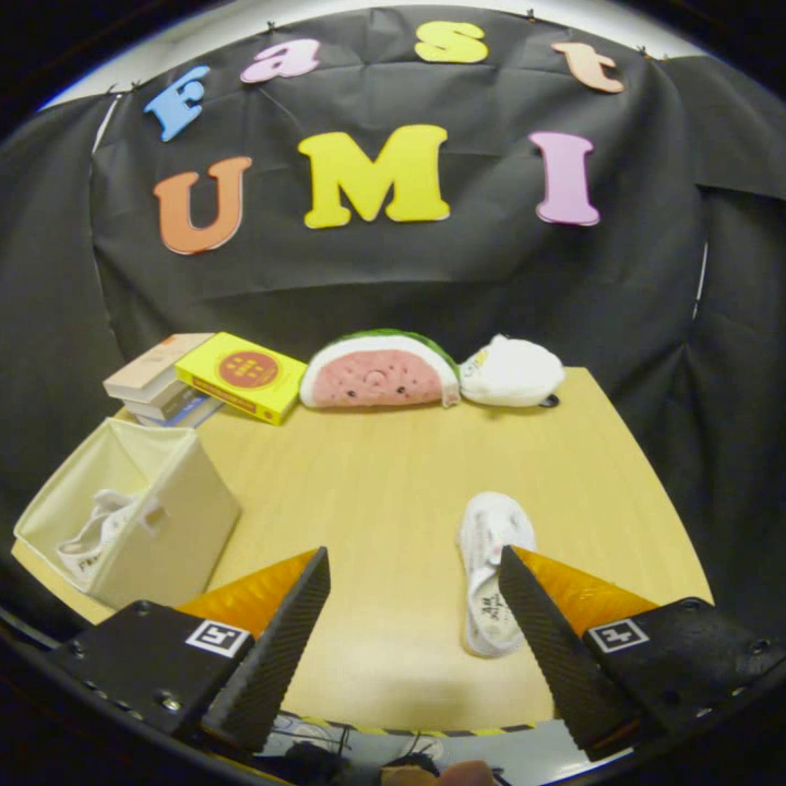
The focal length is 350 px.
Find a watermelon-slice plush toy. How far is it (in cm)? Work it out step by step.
Position in the image: (385, 367)
Edge pixels: (306, 369), (456, 367)
Span in the image = sqrt((456 - 306)^2 + (369 - 367)^2) = 150 px
Actual span: about 27.3 cm
Distance from the camera = focal length * actual span / span in the image = 350 * 27.3 / 150 = 63.7 cm
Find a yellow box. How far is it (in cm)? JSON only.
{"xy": [235, 369], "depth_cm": 63.9}
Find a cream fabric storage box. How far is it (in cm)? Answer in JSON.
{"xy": [147, 462], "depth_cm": 39.0}
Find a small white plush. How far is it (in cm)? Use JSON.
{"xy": [512, 372], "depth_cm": 59.8}
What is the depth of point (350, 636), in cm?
26.8
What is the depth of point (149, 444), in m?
0.369
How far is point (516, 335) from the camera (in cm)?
87.7
